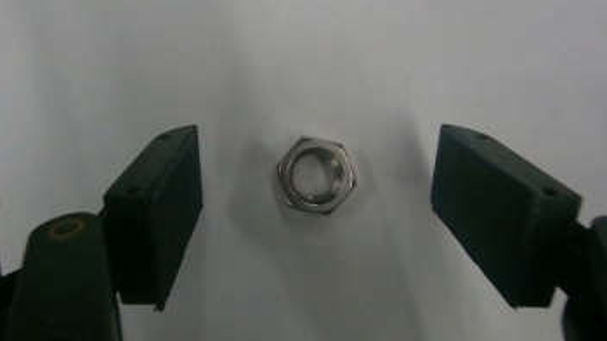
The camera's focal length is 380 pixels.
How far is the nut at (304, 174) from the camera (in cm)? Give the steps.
Actual size ≈ 2.1 cm
Opposite edges: (278, 174), (352, 174)
Size in the image = 352 − 278 = 74 px
Depth = focal length × actual size ÷ size in the image = 380 × 2.1 ÷ 74 = 10.8 cm
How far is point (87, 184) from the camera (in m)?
0.121
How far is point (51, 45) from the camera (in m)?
0.125
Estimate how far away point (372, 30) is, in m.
0.119
